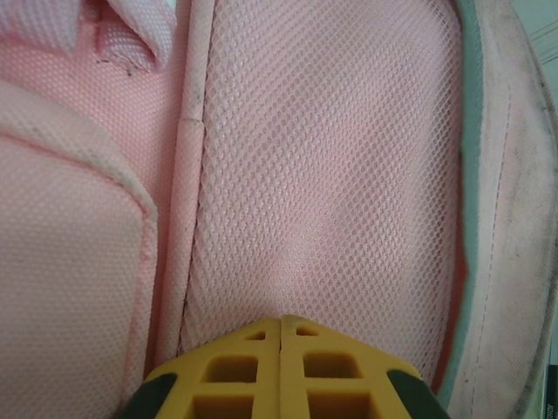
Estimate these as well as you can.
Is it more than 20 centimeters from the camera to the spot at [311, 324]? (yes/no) No
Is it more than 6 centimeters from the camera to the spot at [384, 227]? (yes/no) Yes
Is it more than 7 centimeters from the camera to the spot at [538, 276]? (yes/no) Yes
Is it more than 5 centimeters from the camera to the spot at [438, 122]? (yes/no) Yes
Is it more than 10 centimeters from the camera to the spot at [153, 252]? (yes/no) No
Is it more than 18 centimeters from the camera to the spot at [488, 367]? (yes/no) No
